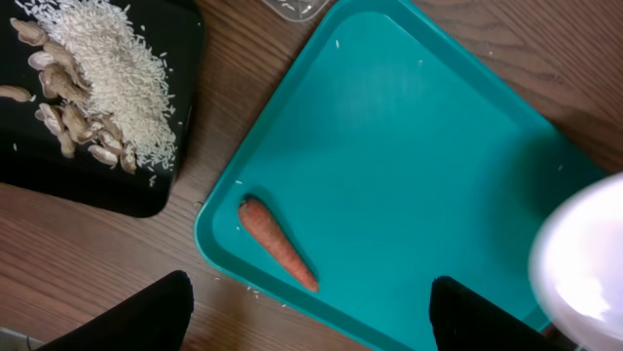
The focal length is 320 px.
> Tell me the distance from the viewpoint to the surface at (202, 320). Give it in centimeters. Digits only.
36.5
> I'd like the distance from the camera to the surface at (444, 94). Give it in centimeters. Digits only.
29.0
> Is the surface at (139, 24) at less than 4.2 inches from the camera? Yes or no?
No
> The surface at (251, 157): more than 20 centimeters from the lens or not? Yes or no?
Yes
